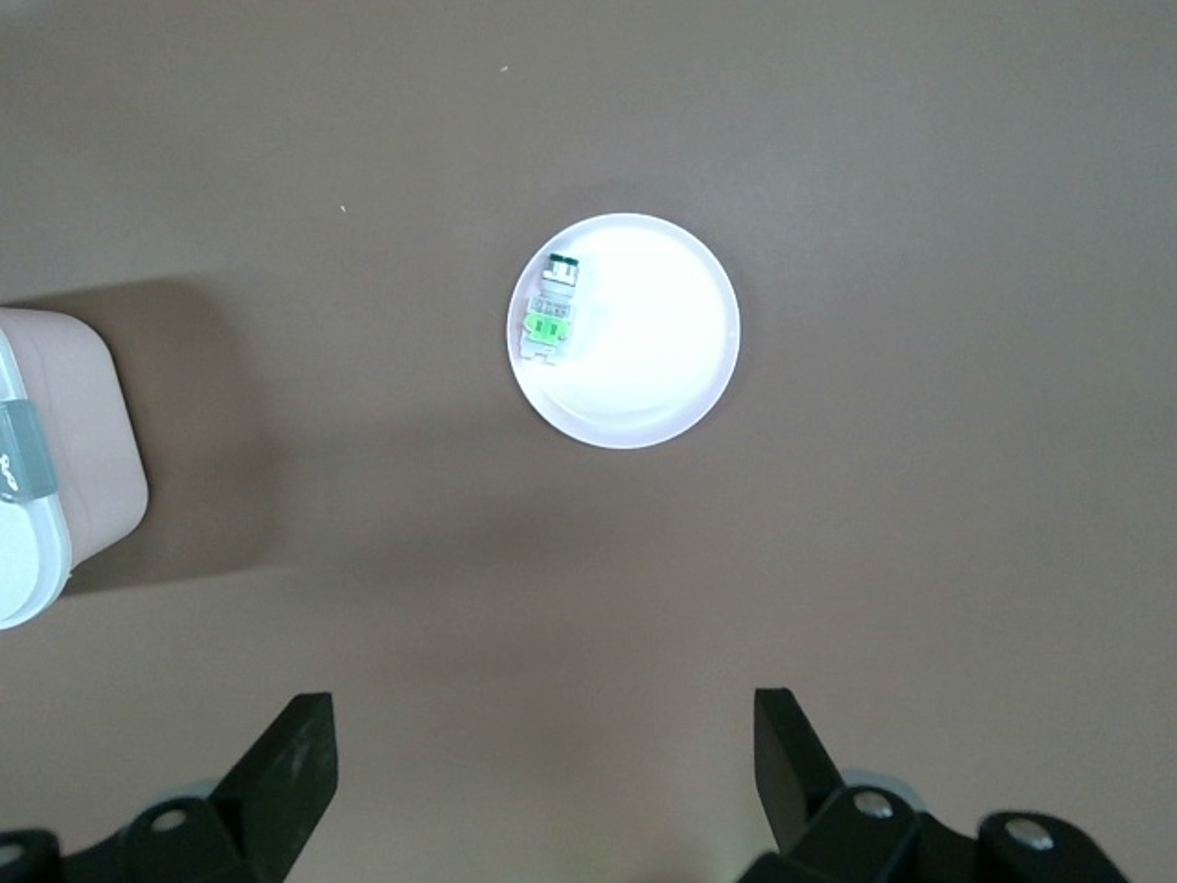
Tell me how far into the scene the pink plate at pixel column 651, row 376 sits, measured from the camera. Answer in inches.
22.9 inches

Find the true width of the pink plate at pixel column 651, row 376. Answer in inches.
7.3 inches

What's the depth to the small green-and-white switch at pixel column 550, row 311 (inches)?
21.6 inches

